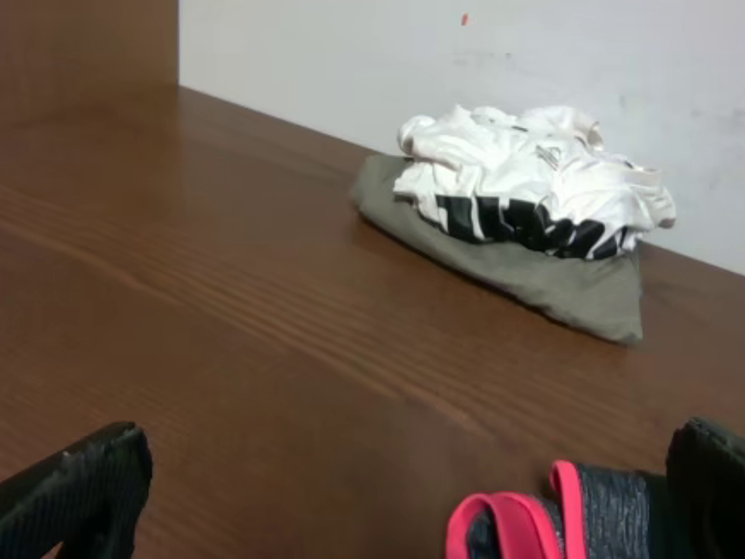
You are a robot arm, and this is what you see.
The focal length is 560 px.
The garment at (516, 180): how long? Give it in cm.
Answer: 23
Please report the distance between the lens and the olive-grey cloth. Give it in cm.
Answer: 43
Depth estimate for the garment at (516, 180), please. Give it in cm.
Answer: 43
